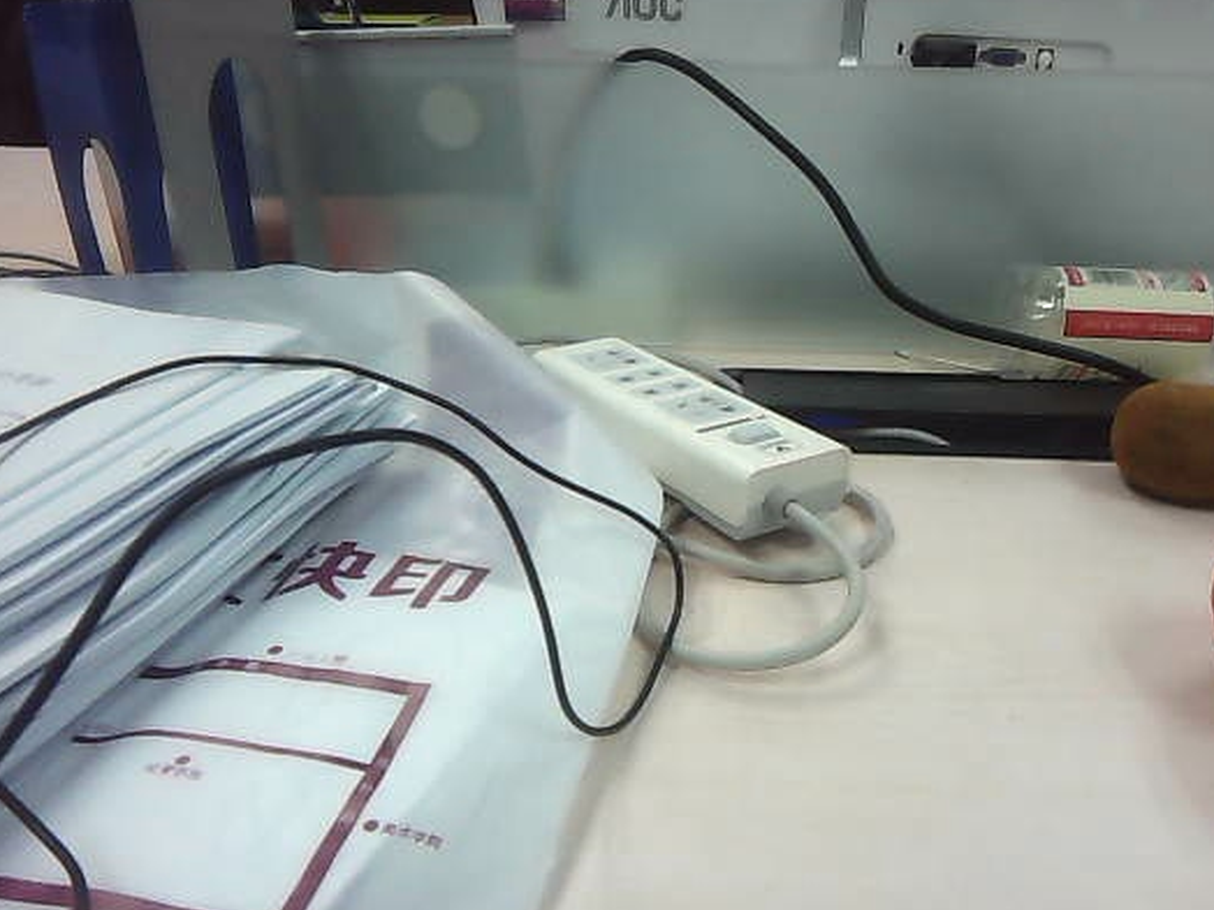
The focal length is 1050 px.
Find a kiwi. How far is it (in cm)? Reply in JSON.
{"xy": [1191, 445], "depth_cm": 47.2}
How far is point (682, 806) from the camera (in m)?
0.321
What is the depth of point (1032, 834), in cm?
31.3
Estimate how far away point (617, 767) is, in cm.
33.5
